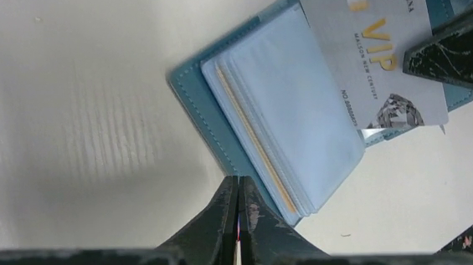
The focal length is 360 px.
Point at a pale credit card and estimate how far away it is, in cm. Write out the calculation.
Pixel: (364, 8)
Edge pixels: (326, 60), (423, 39)
Size in the image = sqrt((423 - 326)^2 + (60 - 39)^2) = 99 px
True size: about 4.6 cm
Distance from the camera = focal length * true size / size in the image = 360 * 4.6 / 99 = 16.7 cm
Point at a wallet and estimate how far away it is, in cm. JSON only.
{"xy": [187, 81], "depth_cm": 15.7}
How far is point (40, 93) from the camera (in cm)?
12.7
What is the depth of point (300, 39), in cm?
17.3
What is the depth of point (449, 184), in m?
0.303
